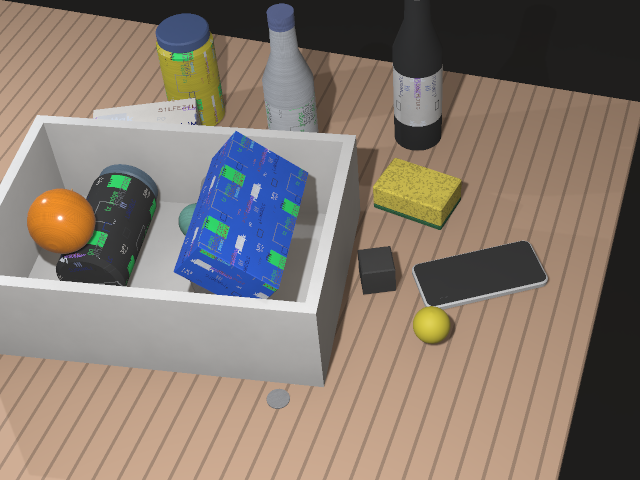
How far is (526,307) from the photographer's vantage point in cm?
119.2

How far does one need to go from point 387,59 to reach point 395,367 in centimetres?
167.0

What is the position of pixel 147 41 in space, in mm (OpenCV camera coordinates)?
(-249, -286, 1576)

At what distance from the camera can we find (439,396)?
1.120 m

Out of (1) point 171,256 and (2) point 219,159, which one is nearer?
(2) point 219,159

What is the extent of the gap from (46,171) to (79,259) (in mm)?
167

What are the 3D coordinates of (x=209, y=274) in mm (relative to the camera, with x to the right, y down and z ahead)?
(-112, 35, 1107)

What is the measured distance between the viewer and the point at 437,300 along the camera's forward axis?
1.197 metres

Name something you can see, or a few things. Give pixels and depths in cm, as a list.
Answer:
- ball [431,324]: 114.0 cm
- cube [377,270]: 119.4 cm

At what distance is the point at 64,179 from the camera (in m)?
1.342

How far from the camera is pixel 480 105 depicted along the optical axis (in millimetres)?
1429

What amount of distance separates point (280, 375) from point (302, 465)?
104mm

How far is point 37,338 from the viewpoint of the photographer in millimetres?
1163

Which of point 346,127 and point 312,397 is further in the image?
point 346,127

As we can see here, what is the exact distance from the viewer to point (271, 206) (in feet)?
3.801

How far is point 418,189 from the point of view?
1279 mm

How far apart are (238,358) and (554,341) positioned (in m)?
0.334
